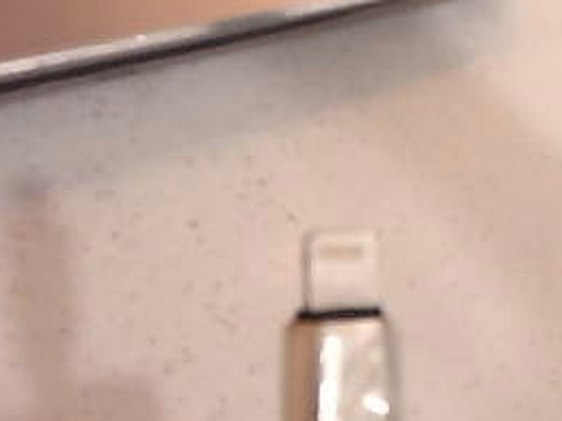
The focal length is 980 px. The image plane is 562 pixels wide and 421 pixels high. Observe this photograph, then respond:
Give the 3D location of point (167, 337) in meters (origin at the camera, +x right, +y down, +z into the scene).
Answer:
(-0.021, 0.024, 0.196)

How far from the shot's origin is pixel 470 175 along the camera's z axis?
0.259 m

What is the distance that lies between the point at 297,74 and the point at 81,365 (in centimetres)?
9.4

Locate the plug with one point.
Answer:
[338,387]

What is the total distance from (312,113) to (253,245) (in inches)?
1.69

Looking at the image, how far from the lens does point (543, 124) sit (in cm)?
28.6

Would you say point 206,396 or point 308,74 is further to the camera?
point 308,74

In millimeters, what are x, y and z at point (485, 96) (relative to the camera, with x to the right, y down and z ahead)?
(58, -33, 278)

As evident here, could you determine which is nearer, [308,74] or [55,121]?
[55,121]

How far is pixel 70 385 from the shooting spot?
0.184m

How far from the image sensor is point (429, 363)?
0.222 meters

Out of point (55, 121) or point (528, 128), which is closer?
point (55, 121)

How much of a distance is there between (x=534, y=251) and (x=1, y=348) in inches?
5.42

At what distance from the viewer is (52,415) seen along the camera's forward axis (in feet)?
0.590

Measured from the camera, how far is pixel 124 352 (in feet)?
0.627

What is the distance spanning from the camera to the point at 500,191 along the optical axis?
262 millimetres

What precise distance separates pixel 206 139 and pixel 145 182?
2.0 cm

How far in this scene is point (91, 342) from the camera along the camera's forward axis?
0.189m
